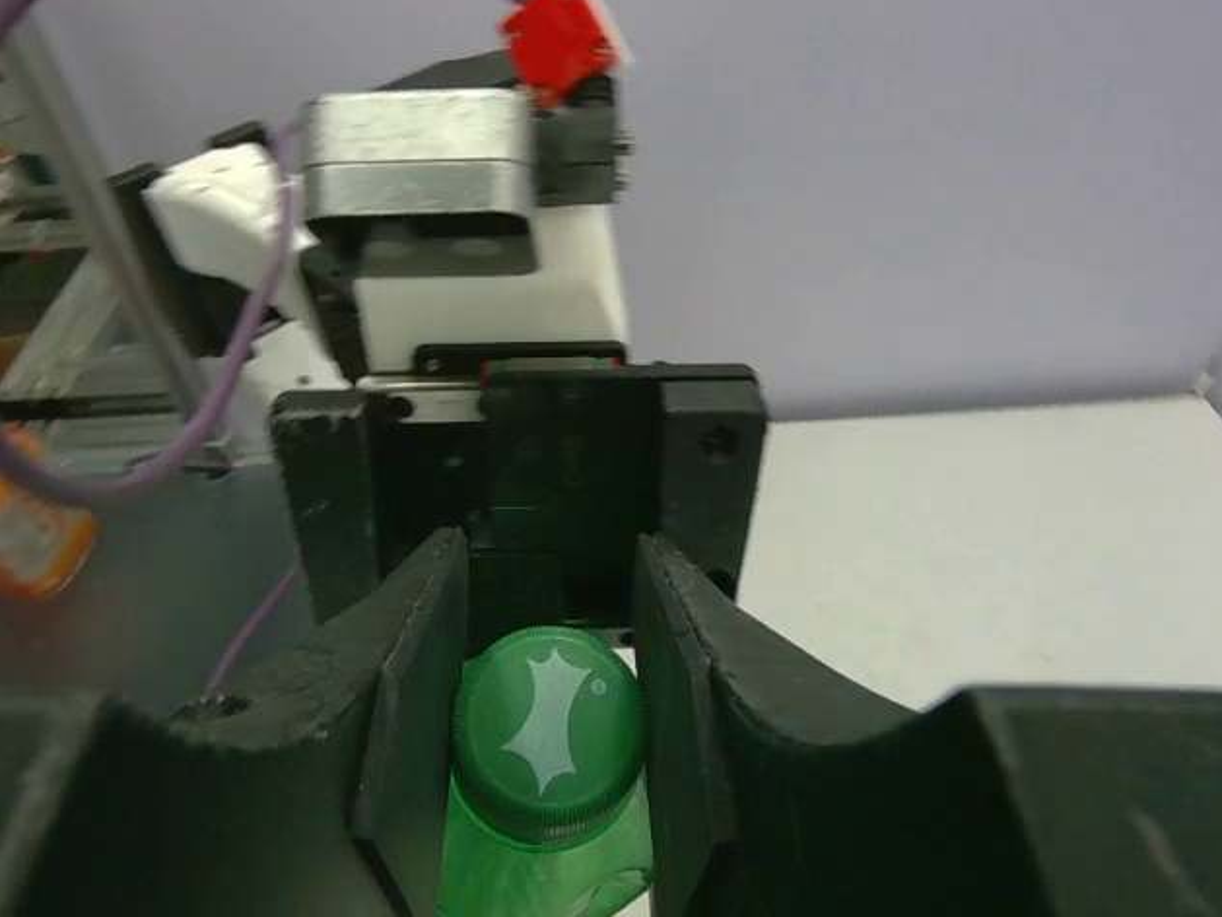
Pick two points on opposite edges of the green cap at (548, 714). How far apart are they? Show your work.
True size ≈ 3.0 cm
Edges: (548, 628), (548, 842)
Size in the image = 842 - 628 = 214 px
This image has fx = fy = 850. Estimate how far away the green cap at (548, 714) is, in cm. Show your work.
Distance = focal length × true size / size in the image = 850 × 3.0 / 214 = 11.9 cm
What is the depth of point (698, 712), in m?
0.085
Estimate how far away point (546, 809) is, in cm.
11.6
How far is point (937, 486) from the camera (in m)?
0.813
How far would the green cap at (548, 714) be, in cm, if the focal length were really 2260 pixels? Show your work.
Distance = focal length × true size / size in the image = 2260 × 3.0 / 214 = 31.7 cm
